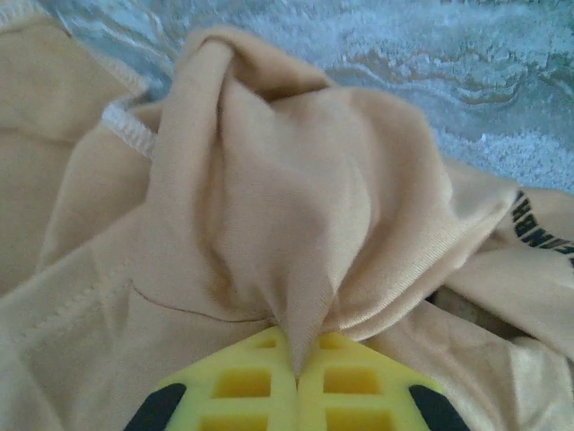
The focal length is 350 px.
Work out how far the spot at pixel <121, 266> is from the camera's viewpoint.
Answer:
Looks like 4.8 in.
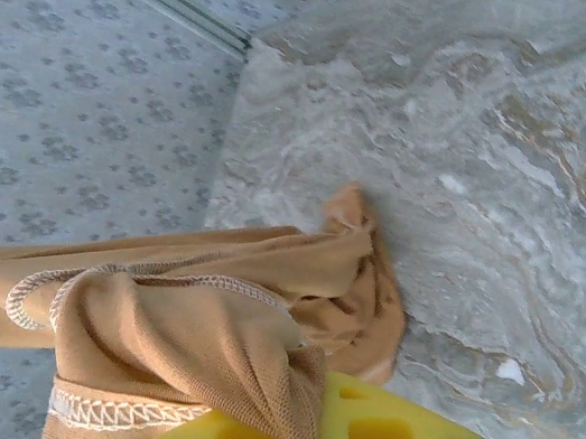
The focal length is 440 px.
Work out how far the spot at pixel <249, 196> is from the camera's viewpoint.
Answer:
Looks like 26.3 in.
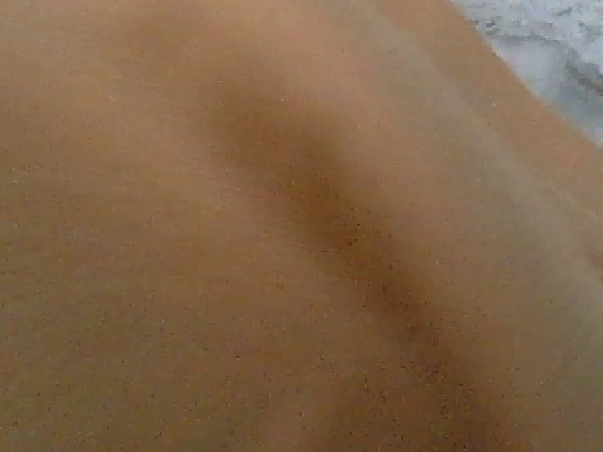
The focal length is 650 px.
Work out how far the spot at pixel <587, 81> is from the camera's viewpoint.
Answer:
Looks like 4.1 in.
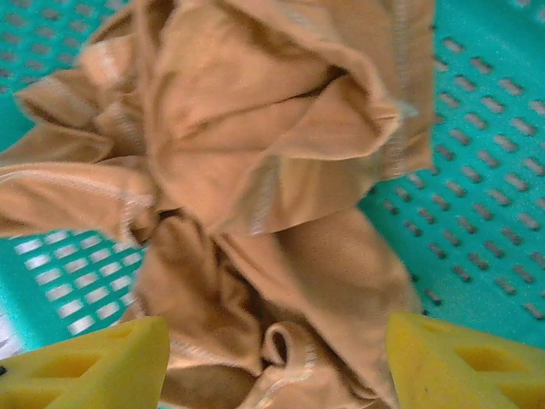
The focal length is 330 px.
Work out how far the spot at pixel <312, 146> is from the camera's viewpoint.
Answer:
Looks like 3.8 in.
